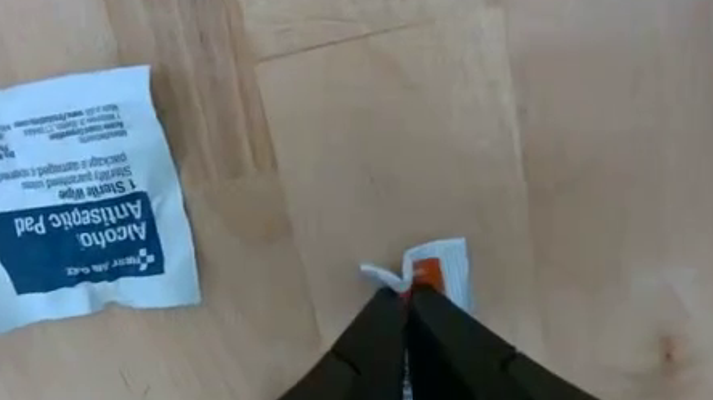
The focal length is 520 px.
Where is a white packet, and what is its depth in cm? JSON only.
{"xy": [47, 164], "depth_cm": 10.3}
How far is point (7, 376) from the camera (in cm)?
11.8
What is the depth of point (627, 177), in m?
0.10
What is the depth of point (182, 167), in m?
0.10
